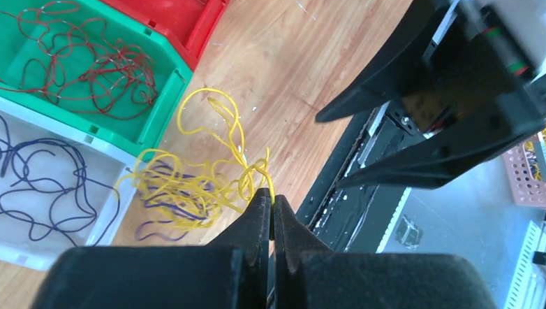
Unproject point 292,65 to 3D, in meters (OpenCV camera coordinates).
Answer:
(0.029, -0.135, 0.462)

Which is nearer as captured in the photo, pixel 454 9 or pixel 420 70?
pixel 454 9

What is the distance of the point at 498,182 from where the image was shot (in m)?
0.630

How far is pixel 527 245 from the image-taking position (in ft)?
2.134

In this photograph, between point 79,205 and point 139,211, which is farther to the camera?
point 139,211

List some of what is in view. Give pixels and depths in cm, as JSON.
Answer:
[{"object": "white bin", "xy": [105, 231], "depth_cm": 29.3}, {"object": "green bin", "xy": [155, 122], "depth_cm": 33.4}]

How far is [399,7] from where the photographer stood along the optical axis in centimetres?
57.1

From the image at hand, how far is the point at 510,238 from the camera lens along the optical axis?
2.061 ft

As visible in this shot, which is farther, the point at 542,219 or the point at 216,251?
the point at 542,219

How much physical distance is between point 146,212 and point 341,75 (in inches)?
14.13

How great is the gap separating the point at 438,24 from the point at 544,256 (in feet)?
2.405

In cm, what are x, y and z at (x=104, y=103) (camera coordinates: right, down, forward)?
(-19.5, -5.8, 34.7)

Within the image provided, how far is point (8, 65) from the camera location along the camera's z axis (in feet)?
1.012

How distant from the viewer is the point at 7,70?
31.2 centimetres

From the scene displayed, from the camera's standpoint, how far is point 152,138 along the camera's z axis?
1.095 feet

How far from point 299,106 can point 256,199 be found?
346 millimetres

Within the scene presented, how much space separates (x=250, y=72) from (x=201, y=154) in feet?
0.453

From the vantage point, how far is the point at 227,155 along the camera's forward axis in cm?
40.5
